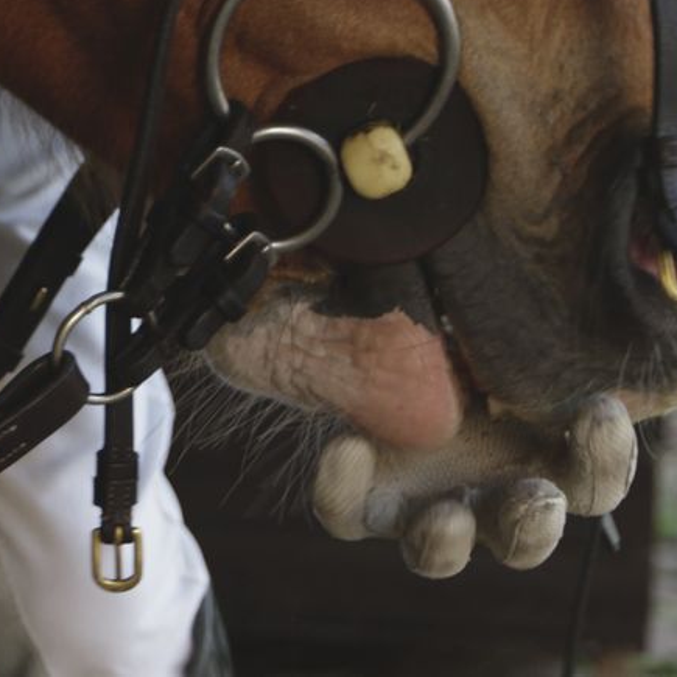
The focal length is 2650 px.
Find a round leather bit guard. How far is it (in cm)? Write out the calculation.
Location: (400, 210)
Edge pixels: (256, 170), (486, 157)
Size in the image = sqrt((486 - 256)**2 + (170 - 157)**2) = 230 px
True size ~ 8.2 cm
Distance from the camera = focal length * true size / size in the image = 2650 * 8.2 / 230 = 94.5 cm
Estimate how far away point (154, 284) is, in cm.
96.9
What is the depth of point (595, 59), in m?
0.92
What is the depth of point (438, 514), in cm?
97.0
